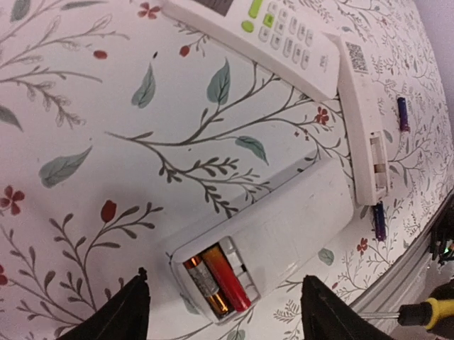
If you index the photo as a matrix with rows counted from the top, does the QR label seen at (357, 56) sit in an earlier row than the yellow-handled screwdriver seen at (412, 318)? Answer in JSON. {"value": "yes"}
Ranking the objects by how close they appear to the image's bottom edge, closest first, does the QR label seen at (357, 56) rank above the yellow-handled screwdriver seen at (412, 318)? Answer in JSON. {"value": "no"}
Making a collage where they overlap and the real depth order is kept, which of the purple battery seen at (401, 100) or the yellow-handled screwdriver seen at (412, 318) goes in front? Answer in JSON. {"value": "the yellow-handled screwdriver"}
